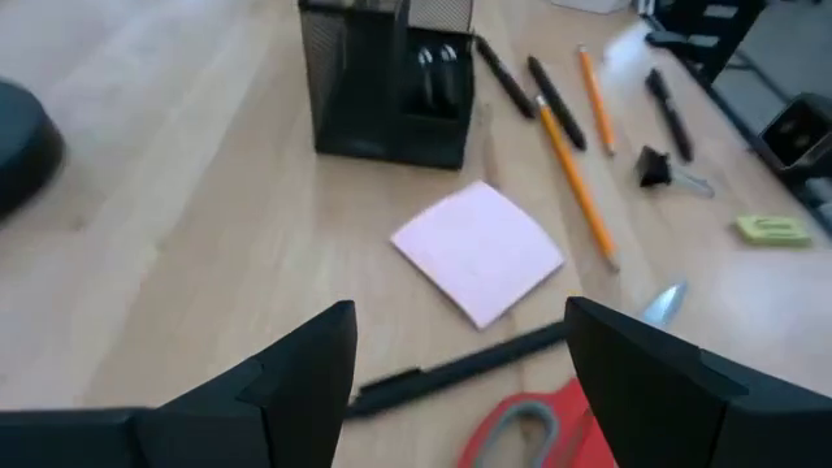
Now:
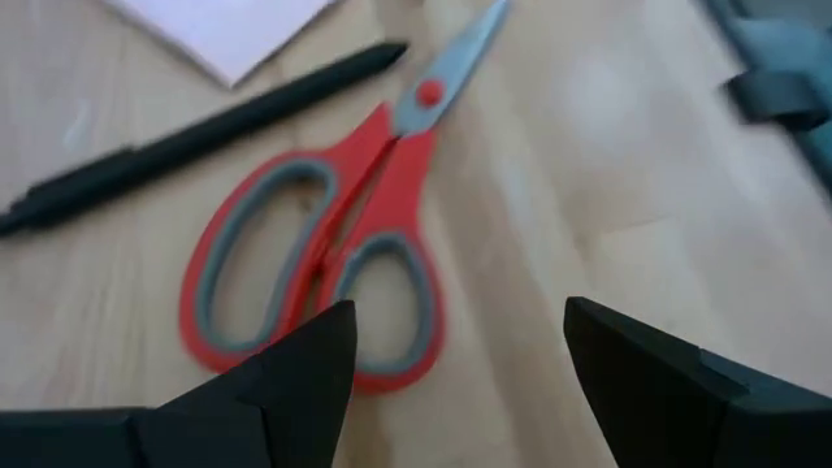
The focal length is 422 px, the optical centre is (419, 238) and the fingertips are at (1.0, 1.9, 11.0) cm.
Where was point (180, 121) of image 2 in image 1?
[449, 353]
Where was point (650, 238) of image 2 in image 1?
out of view
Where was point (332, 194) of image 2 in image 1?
[555, 433]
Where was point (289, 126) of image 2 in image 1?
[514, 370]
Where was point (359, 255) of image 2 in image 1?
out of view
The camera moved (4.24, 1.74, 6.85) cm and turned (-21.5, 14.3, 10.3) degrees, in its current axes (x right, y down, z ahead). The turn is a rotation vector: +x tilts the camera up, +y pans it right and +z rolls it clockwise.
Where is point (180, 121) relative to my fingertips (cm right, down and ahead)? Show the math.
Match in image 1: (449, 353)
Lens distortion: small
Corrected for the turn = (449, 353) rotated by (21.5, -14.3, -10.3) degrees = (348, 195)
Disparity in x = 348 - 180 = 168 px
Pixels from centre = 348 - 419 = -71 px
Depth = (focal length * move right - pixels from centre * move ahead) / disparity = (422 * 4.24 - (-71) * 6.85) / 168 = (1789.28 - (-486.35)) / 168 = 2275.63 / 168 = 13.5 cm
Right of the camera = (x - centre x) * depth / focal length = (180 - 419) * 13.5 / 422 = -7.6 cm
Down from the camera = (y - centre y) * depth / focal length = (121 - 238) * 13.5 / 422 = -3.7 cm
Offset = (right, down, depth) - fingertips = (-7.6, -3.7, 13.5) - (1.0, 1.9, 11.0) = (-8.6, -5.6, 2.5) cm
Between the fingers? no
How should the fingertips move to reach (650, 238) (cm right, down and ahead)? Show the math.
Match in image 1: out of view, so can't triangulate
Depth: about 16.1 cm
Right of the camera = (x - centre x) * depth / focal length = (650 - 419) * 16.1 / 422 = 8.8 cm
Down from the camera = (y - centre y) * depth / focal length = (238 - 238) * 16.1 / 422 = 0.0 cm
Offset = (right, down, depth) - fingertips = (8.8, 0.0, 16.1) - (1.0, 1.9, 11.0) = (7.8, -1.9, 5.1) cm
Between the fingers? no
